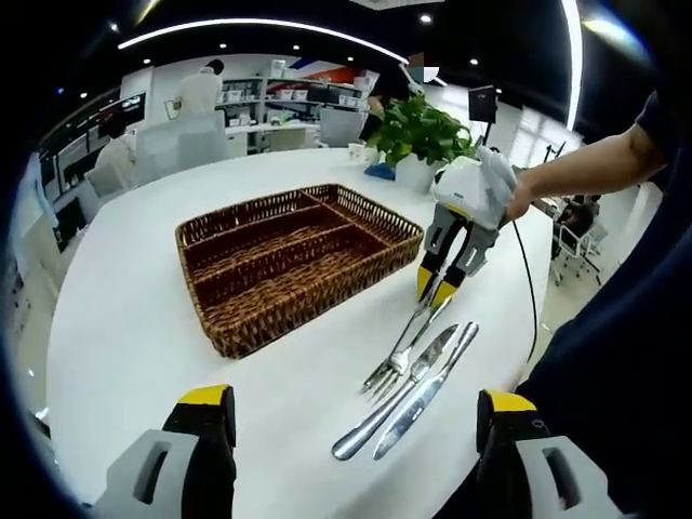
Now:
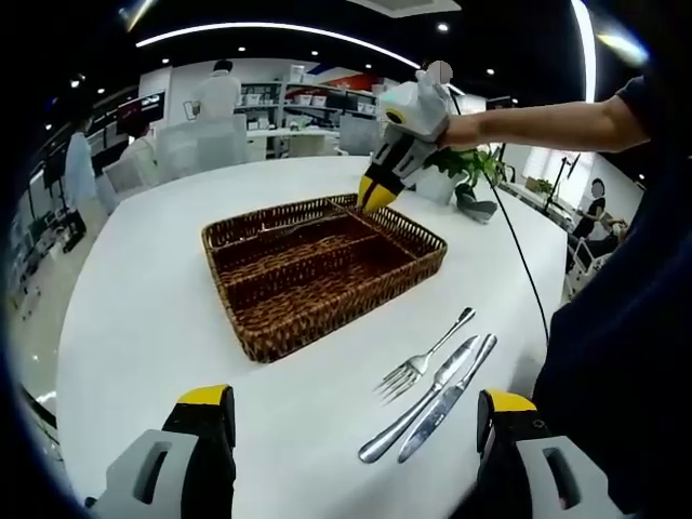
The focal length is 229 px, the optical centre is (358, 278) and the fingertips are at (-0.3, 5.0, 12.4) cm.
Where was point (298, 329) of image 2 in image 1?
[266, 323]
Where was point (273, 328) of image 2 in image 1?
[238, 323]
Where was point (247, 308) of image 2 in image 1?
[218, 304]
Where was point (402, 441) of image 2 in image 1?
[378, 437]
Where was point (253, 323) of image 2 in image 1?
[224, 319]
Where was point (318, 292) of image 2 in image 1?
[289, 285]
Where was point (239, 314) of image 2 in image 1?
[209, 310]
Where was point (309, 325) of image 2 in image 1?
[277, 319]
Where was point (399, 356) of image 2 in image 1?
[376, 348]
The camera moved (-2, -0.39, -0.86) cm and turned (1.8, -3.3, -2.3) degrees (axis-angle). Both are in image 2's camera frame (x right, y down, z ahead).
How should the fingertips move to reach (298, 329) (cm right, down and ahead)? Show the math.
Same point in image 1: (266, 323)
Lens distortion: too large to triangulate
Estimated depth ≈ 21.8 cm
Right of the camera ≈ -5.9 cm
Down from the camera ≈ 5.1 cm
From the fingertips = (right, down, depth) - fingertips = (-5.9, 5.1, 21.8) - (-0.3, 5.0, 12.4) = (-5.6, 0.1, 9.4) cm
Between the fingers? no
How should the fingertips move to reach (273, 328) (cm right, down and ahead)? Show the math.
Same point in image 1: (238, 323)
Lens distortion: too large to triangulate
Estimated depth ≈ 19.1 cm
Right of the camera ≈ -7.6 cm
Down from the camera ≈ 4.4 cm
From the fingertips = (right, down, depth) - fingertips = (-7.6, 4.4, 19.1) - (-0.3, 5.0, 12.4) = (-7.3, -0.6, 6.7) cm
Between the fingers? no
